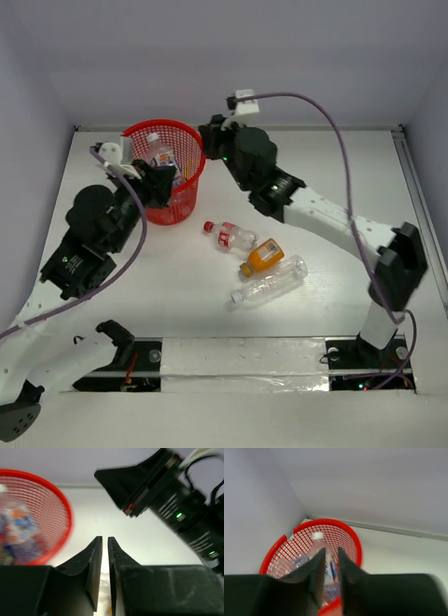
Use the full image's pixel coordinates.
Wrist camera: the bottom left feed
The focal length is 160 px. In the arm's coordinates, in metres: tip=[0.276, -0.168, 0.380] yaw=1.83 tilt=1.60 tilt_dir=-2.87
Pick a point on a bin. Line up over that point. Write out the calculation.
Bin: pixel (63, 509)
Where the gripper would land: (58, 613)
Offset right in the picture ~ -0.050 m (measured in the arm's xy plane; from this camera angle, the point appears right of the landing spot)
Offset up in the picture ~ 0.185 m
Picture right, in the arm's axes = (cos(yaw), sin(yaw)) = (cos(1.83), sin(1.83)) = (-0.256, 0.967)
Picture up, in the arm's axes = (-sin(yaw), cos(yaw)) = (-0.967, -0.256)
Move = offset right * picture right + offset up * picture up = -0.050 * (-0.256, 0.967) + 0.185 * (-0.967, -0.256) = (-0.166, -0.096) m
Goal = tip + move = (0.276, -0.168) + (-0.166, -0.096) = (0.110, -0.264) m
Length of the move = sqrt((-0.166)**2 + (-0.096)**2) = 0.192 m
Already lined up (within 0.02 m)? 0.192 >= 0.02, so no
